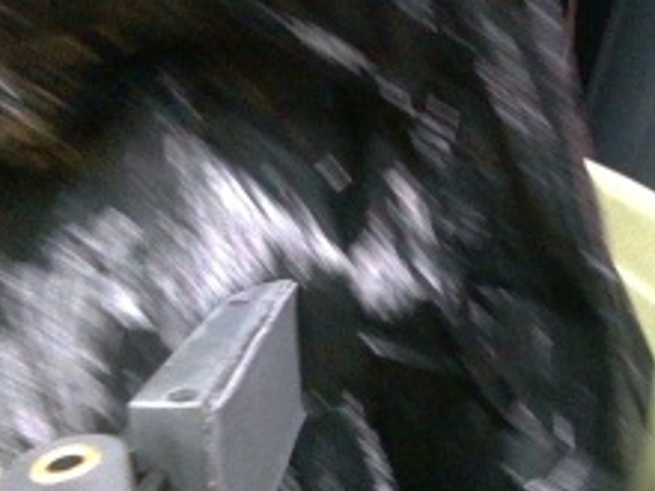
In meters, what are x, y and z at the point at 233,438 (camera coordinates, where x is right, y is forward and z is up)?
(-0.010, 0.076, -0.022)

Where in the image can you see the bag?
(302, 218)

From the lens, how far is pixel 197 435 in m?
0.071

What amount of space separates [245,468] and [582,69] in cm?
158.3

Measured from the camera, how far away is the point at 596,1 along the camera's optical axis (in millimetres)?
1375

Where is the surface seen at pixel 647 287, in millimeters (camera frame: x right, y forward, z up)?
(118, 223, -15)

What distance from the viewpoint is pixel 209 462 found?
0.235 ft

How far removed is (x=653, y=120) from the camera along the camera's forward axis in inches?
57.62

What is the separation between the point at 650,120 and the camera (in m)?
1.467

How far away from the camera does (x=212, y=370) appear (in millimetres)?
78

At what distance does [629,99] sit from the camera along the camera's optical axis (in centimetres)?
147.3

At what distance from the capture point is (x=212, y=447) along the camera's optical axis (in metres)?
0.071
